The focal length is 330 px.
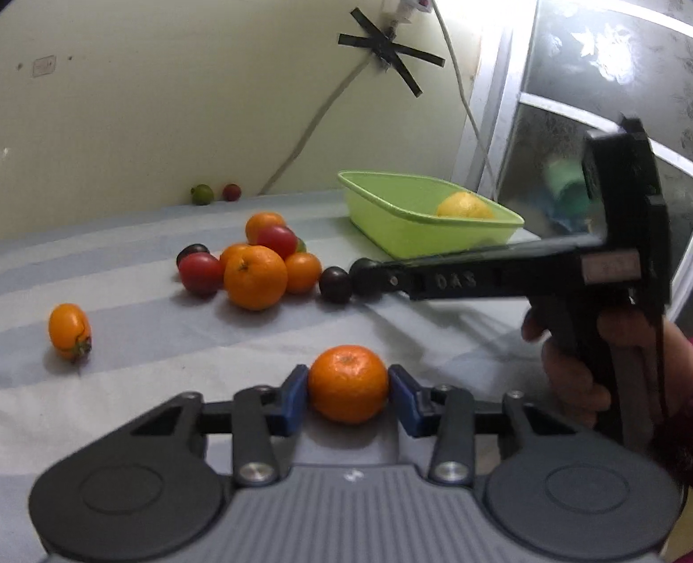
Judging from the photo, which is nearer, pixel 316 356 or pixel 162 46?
pixel 316 356

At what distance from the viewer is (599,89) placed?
0.412m

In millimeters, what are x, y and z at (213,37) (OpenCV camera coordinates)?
(-178, -327, 324)

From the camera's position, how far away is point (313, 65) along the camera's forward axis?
0.422m

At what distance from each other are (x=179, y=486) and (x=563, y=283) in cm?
13.8

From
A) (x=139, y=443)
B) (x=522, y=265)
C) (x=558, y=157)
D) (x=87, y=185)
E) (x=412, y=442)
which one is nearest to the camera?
(x=139, y=443)

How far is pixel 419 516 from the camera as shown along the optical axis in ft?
0.149

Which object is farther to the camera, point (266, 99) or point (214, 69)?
point (266, 99)

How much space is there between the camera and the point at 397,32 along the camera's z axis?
45.3cm

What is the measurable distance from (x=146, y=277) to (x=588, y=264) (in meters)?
0.291

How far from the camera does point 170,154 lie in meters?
0.382

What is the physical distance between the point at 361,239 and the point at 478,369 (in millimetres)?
200

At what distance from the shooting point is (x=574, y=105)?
1.546 feet

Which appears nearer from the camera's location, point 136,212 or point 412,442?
point 412,442

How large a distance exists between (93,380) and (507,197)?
2.518 feet

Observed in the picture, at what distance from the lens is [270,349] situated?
191 mm

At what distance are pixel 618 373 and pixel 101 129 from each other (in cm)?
53.9

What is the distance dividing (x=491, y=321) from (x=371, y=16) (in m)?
0.502

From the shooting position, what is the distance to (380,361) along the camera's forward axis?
0.138 m

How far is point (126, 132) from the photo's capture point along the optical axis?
32.8 cm

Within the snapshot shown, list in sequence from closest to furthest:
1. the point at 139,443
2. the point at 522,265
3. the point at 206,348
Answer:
the point at 139,443 < the point at 522,265 < the point at 206,348

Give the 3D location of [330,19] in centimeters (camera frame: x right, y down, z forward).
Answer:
(-2.6, -40.2, 38.9)

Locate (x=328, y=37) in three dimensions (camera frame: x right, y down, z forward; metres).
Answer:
(-0.029, -0.376, 0.406)
